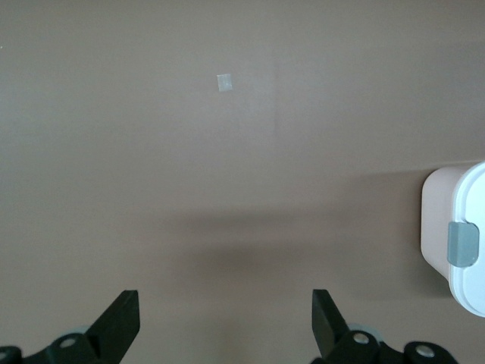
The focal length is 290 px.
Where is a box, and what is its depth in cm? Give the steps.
Position in the image: (461, 243)
Opposite edges: (453, 167), (453, 295)
Span in the image = 295 - 167 = 128 px
Physical span ≈ 20.4 cm
Distance = focal length × physical span / span in the image = 290 × 20.4 / 128 = 46.2 cm
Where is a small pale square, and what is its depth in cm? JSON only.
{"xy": [224, 83], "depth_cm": 54.1}
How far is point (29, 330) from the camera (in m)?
0.63
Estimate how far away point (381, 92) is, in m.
0.54
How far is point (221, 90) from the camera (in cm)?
54.3
